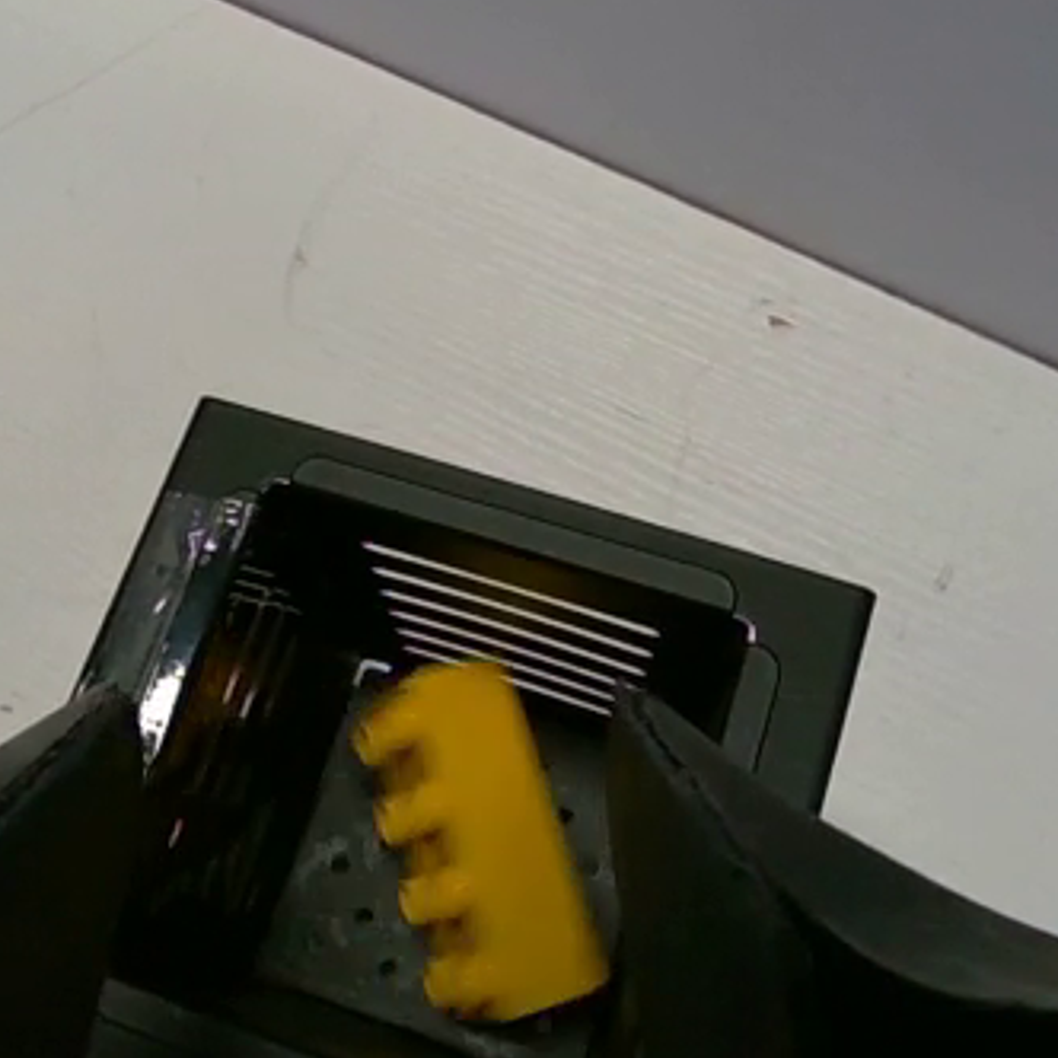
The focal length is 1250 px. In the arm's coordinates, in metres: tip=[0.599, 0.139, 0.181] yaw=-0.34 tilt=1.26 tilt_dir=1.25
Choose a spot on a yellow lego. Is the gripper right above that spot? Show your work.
Yellow lego: pixel (489, 849)
Where the gripper would land: (417, 831)
Error right in the picture ≈ 0.012 m
Error up in the picture ≈ -0.003 m
Picture right, in the arm's axes = (cos(yaw), sin(yaw)) = (cos(-0.34), sin(-0.34)) = (0.943, -0.333)
Picture up, in the arm's axes = (-sin(yaw), cos(yaw)) = (0.333, 0.943)
Move = error right × picture right + error up × picture up = 0.012 × (0.943, -0.333) + (-0.003) × (0.333, 0.943) = (0.010, -0.007) m
New position = tip + move = (0.599, 0.139) + (0.010, -0.007) = (0.609, 0.132) m
Length of the move = √(0.010² + (-0.007)²) = 0.012 m
Lined up (within 0.02 m)? 0.012 < 0.02, so yes
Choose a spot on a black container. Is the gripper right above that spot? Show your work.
Black container: pixel (250, 530)
Where the gripper would land: (417, 831)
Error right in the picture ≈ -0.022 m
Error up in the picture ≈ 0.037 m
Picture right, in the arm's axes = (cos(yaw), sin(yaw)) = (cos(-0.34), sin(-0.34)) = (0.943, -0.333)
Picture up, in the arm's axes = (-sin(yaw), cos(yaw)) = (0.333, 0.943)
Move = error right × picture right + error up × picture up = -0.022 × (0.943, -0.333) + 0.037 × (0.333, 0.943) = (-0.008, 0.042) m
New position = tip + move = (0.599, 0.139) + (-0.008, 0.042) = (0.591, 0.181) m
Length of the move = √((-0.008)² + 0.042²) = 0.043 m
Lined up (within 0.02 m)? 0.043 ≥ 0.02, so no
